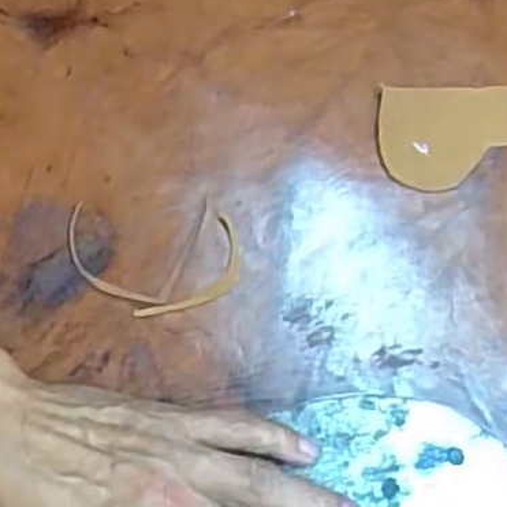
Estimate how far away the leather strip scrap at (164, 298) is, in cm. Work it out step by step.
Endpoints: (69, 257), (240, 257)
Real size ≈ 8.1 cm
Size in pixels = 240 − 69 = 171 px
Focal length ≈ 810 px
Distance = focal length × real size ÷ size in pixels = 810 × 8.1 ÷ 171 = 38.4 cm
